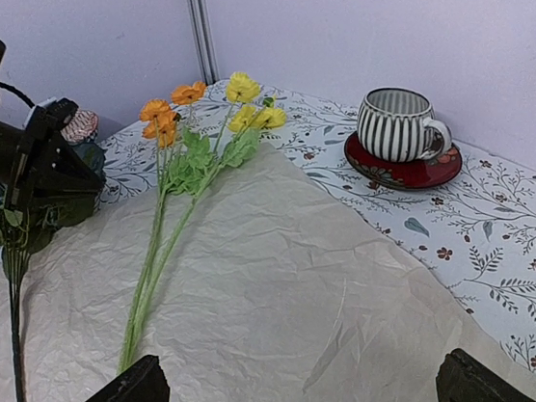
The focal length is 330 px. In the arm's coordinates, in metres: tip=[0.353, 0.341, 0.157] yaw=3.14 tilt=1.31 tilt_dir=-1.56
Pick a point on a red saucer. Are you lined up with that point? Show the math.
Red saucer: pixel (417, 174)
Going straight down, the gripper lands: below the image
Gap right in the image ≈ 0.140 m
Gap up in the image ≈ 0.283 m
Image right, in the arm's axes = (cos(yaw), sin(yaw)) = (cos(3.14), sin(3.14)) = (-1.000, 0.002)
Image up, in the arm's axes = (-sin(yaw), cos(yaw)) = (-0.002, -1.000)
Move = gap right · image right + gap up · image up = 0.140 · (-1.000, 0.002) + 0.283 · (-0.002, -1.000) = (-0.141, -0.283) m
New position = tip + move = (0.353, 0.341) + (-0.141, -0.283) = (0.212, 0.058) m
Distance to move = √((-0.141)² + (-0.283)²) = 0.316 m
Lined up (within 0.02 m)? 0.316 ≥ 0.02, so no
